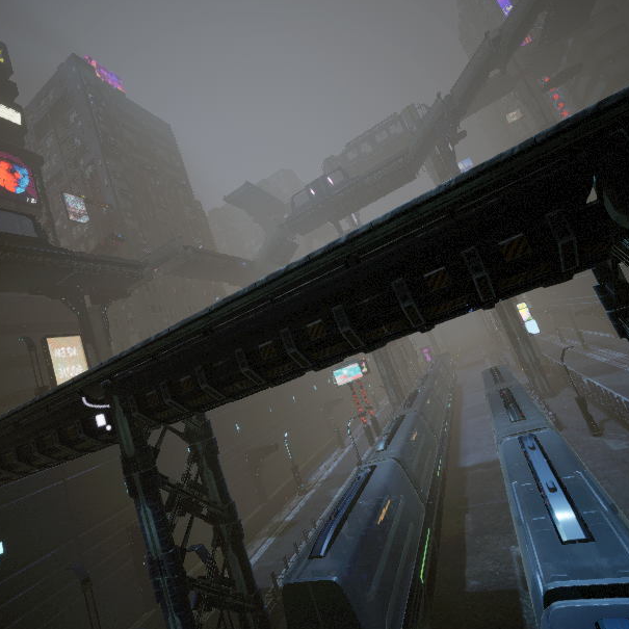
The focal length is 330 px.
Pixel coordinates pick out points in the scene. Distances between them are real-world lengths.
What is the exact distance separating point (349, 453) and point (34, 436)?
30375 mm

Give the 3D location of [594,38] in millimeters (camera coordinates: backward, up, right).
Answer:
(-44169, 37203, 37735)

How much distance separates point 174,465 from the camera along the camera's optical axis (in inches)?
1003

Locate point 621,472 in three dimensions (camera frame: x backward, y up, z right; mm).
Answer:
(-16629, -7901, 15399)

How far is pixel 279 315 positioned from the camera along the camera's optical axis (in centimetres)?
734

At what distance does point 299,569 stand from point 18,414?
14.9 meters

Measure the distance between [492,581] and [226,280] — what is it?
42.8 metres

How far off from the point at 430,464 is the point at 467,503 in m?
2.95

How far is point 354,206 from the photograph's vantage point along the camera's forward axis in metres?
43.6

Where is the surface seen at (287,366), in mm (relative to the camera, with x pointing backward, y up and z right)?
(-7810, -1205, -626)

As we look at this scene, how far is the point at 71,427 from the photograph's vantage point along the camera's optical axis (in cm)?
1080

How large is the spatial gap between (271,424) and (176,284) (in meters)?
24.0

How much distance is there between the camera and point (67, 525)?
18636 millimetres

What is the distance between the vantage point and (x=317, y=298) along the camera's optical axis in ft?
22.8

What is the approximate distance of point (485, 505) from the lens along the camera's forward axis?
20.1m

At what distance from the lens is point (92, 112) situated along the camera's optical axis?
1774 inches

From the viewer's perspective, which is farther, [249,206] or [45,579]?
[249,206]

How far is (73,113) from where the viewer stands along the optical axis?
152ft

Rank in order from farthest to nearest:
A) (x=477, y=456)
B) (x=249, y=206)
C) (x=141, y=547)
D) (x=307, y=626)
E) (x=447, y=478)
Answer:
(x=249, y=206) → (x=477, y=456) → (x=447, y=478) → (x=141, y=547) → (x=307, y=626)

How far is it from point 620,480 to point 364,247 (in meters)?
19.1

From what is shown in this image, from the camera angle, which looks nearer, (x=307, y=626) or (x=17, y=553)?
(x=307, y=626)

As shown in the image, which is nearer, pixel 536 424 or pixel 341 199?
pixel 536 424

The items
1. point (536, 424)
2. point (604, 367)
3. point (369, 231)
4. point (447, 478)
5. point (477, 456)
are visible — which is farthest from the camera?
point (604, 367)
